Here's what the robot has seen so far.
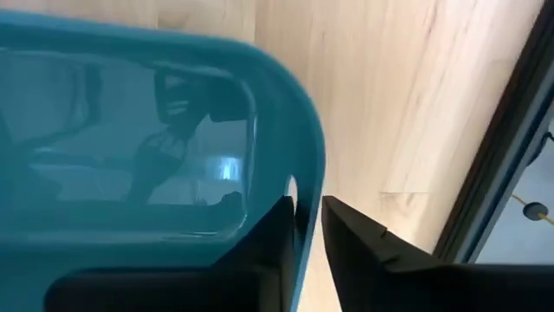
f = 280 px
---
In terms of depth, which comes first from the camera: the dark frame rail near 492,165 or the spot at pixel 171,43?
The spot at pixel 171,43.
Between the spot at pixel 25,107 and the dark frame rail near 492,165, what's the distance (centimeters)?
About 27.3 centimeters.
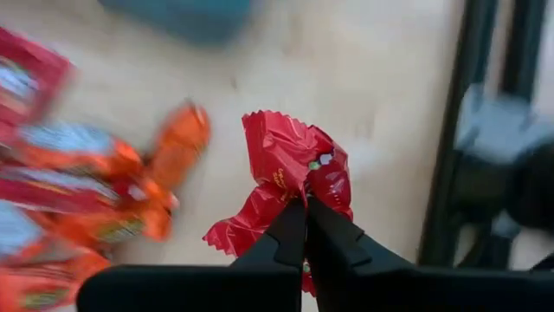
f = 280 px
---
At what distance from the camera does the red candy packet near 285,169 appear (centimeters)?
About 10.3 centimeters.
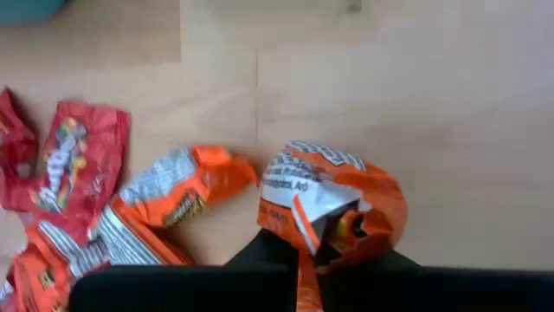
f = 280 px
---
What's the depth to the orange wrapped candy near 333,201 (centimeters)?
About 6.5 centimeters.
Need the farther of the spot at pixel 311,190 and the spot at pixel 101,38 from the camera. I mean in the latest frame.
The spot at pixel 101,38.
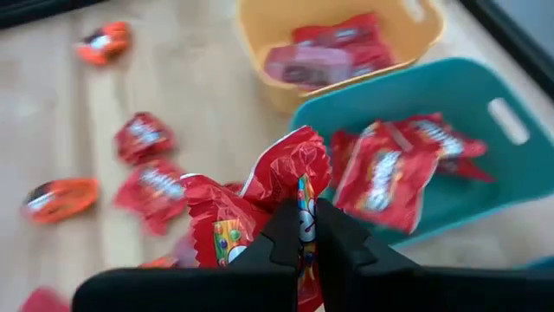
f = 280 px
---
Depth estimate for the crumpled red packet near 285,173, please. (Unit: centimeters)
About 10.4 centimeters.
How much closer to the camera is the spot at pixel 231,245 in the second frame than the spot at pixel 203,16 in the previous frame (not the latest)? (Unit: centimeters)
3.2 centimeters.
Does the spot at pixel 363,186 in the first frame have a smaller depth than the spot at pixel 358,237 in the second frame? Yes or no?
No.
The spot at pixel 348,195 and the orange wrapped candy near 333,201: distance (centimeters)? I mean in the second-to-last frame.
About 0.4 centimeters.
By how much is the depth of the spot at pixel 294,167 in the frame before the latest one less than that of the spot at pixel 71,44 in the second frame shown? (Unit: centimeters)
12.6 centimeters.
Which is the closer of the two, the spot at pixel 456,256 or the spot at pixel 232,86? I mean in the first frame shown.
The spot at pixel 232,86.
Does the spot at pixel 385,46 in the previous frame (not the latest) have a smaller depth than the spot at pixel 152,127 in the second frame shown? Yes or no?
Yes.
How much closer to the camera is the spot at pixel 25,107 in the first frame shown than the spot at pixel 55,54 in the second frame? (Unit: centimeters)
6.4 centimeters.
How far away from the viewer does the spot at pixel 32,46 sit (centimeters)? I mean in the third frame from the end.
About 19.7 centimeters.
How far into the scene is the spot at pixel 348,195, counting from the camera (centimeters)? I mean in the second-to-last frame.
About 6.5 centimeters.
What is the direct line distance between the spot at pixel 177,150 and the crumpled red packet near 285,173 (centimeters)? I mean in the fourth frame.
About 25.9 centimeters.
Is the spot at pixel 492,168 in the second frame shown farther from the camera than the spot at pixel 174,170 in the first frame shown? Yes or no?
Yes.
